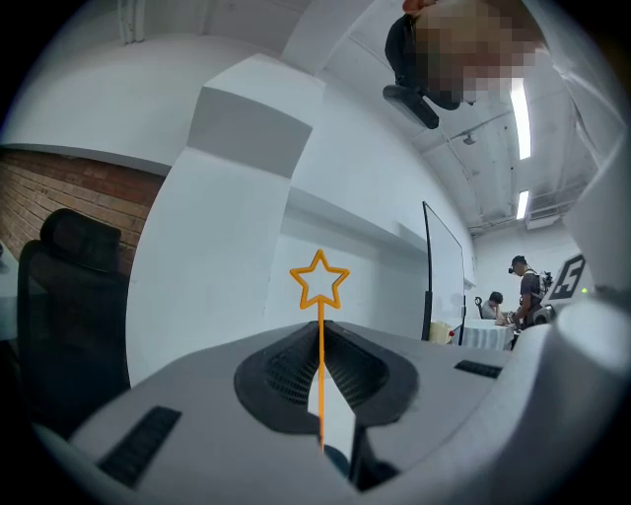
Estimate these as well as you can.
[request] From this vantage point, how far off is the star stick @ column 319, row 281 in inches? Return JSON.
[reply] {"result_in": 28.2}
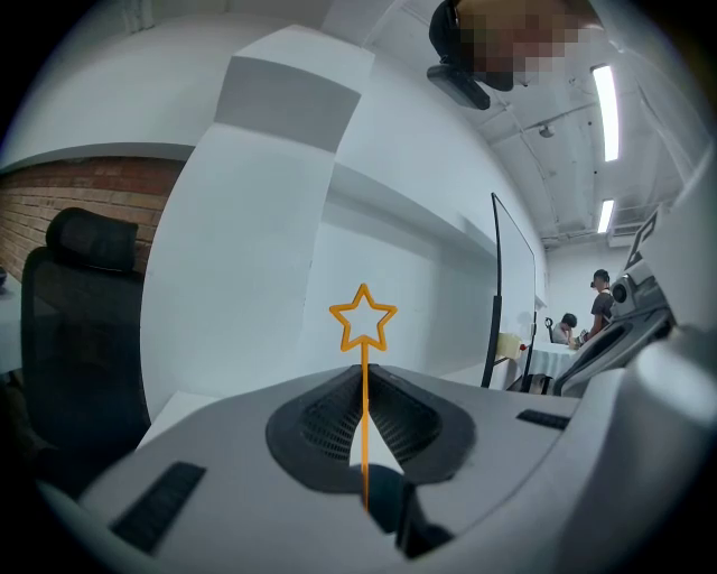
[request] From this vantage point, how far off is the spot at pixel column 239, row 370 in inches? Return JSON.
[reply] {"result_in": 12.4}
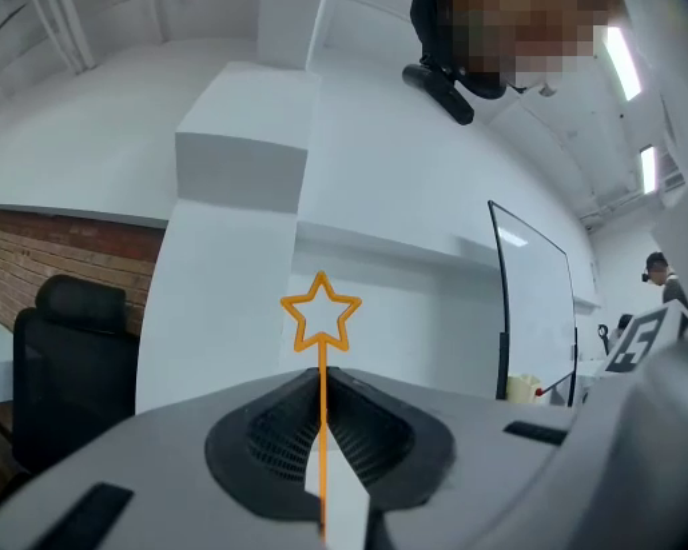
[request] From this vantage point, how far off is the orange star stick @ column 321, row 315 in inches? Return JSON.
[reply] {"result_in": 29.4}
